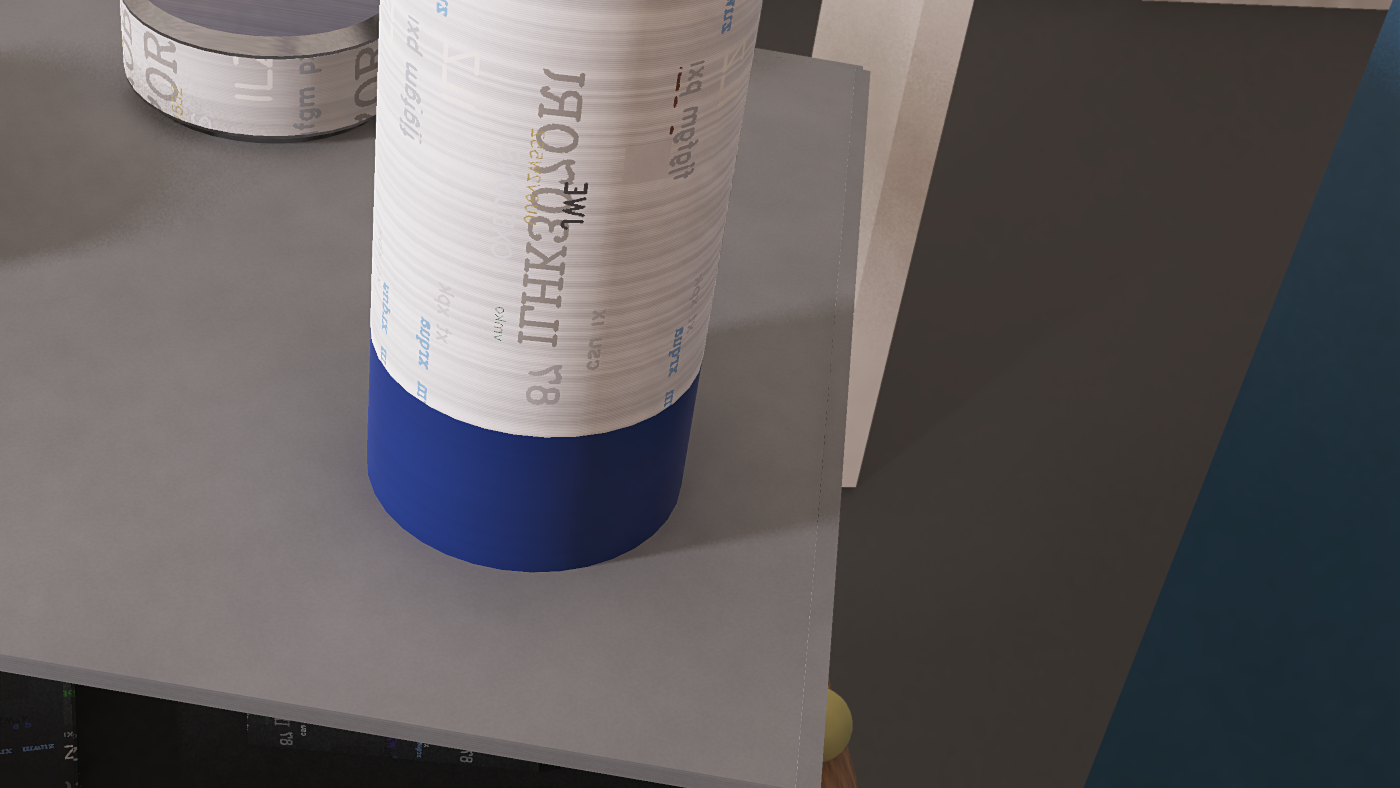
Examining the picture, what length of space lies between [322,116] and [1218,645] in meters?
0.739

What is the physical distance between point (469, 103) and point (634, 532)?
0.392 feet

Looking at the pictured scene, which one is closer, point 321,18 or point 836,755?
point 321,18

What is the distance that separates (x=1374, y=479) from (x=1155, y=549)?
4.504 feet

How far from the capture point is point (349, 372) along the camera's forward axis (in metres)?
0.474

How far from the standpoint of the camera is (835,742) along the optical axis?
0.975 meters

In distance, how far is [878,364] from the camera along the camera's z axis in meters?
2.193

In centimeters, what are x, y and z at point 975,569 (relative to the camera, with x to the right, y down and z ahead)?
(32.6, 20.8, 222.7)

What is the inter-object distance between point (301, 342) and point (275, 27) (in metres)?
0.108

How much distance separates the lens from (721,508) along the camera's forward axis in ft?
1.482

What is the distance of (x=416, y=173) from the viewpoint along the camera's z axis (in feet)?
1.226

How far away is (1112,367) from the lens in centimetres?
259.0

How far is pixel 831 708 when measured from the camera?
976 mm

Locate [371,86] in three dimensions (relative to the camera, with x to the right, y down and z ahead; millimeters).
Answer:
(-97, -91, 555)

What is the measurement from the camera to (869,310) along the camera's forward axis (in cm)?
214.1

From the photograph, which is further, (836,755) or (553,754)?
(836,755)

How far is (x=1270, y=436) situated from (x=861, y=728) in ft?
3.337

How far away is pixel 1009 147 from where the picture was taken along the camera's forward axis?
3036 millimetres

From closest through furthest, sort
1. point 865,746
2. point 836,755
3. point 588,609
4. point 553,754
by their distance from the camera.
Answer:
1. point 553,754
2. point 588,609
3. point 836,755
4. point 865,746

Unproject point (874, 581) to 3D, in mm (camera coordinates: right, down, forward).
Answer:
(203, 218, 2188)

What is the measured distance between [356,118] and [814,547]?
207mm

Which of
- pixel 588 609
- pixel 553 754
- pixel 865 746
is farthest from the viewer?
pixel 865 746

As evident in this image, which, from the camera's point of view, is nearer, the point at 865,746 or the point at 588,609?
the point at 588,609
